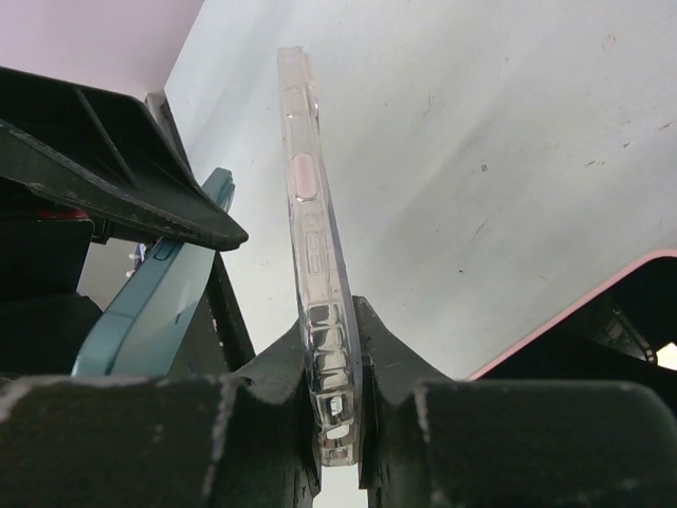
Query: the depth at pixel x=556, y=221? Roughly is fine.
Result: 21 cm
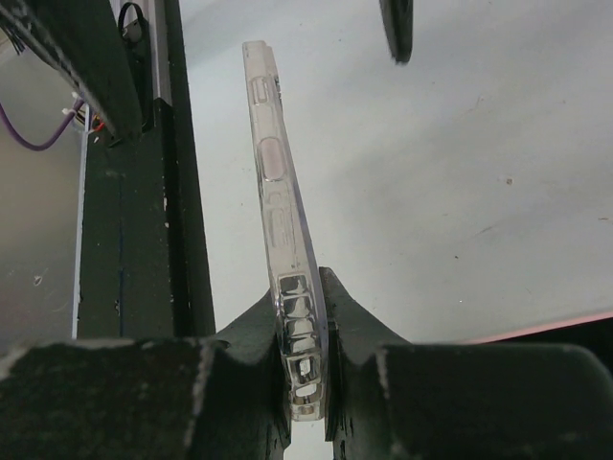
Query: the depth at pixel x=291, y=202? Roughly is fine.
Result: 11 cm
